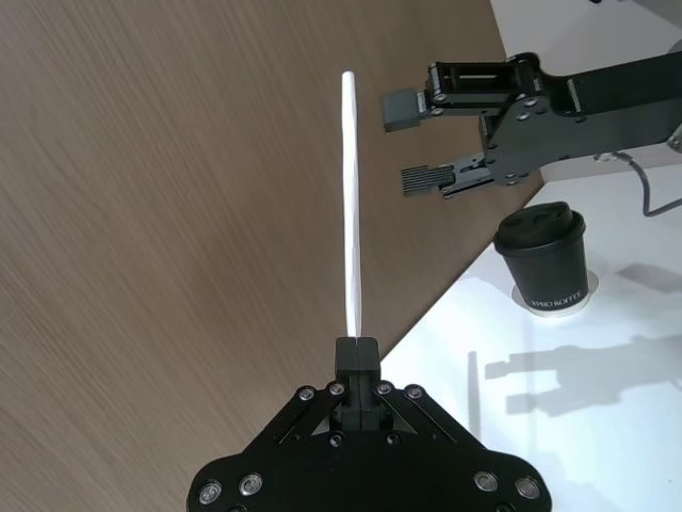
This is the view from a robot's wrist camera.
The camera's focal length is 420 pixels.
Whats the length of the cup
Report lengths in centimetres.
=> About 11.3cm.
I'd like to know the distance between the cup seen at column 546, row 261 and the table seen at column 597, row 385. Report lengths in centimetres.
=> About 12.1cm.
